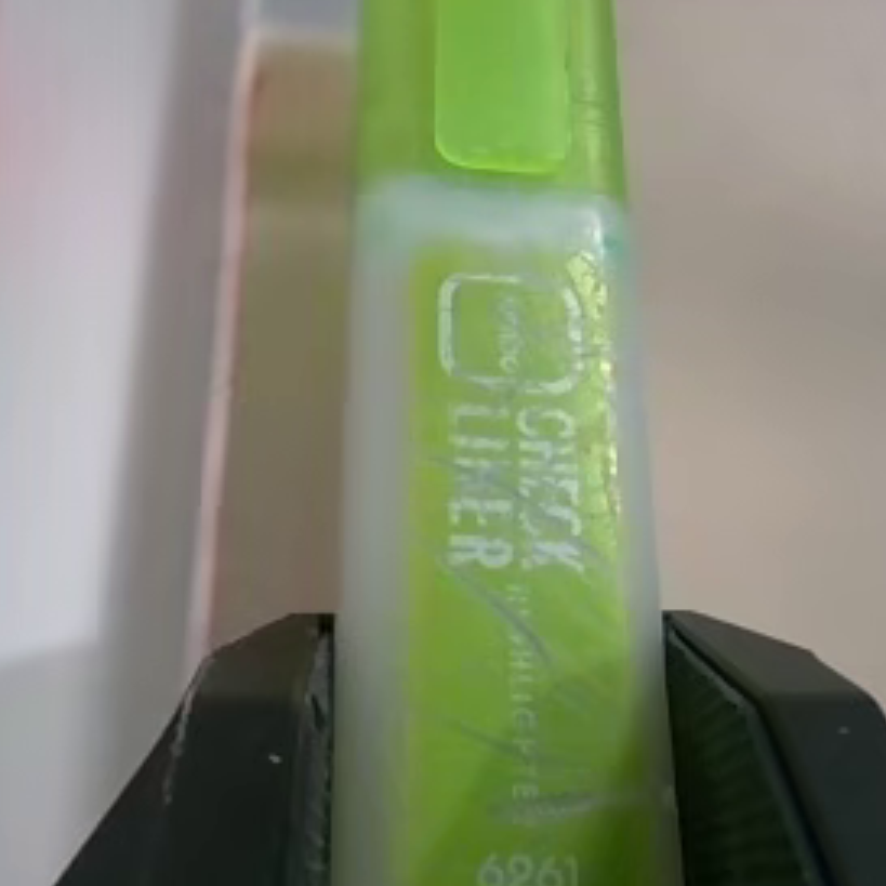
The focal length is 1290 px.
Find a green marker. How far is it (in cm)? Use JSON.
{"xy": [507, 494], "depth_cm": 9.2}
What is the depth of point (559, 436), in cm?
9.4
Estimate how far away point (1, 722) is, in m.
0.124
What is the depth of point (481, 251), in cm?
10.1
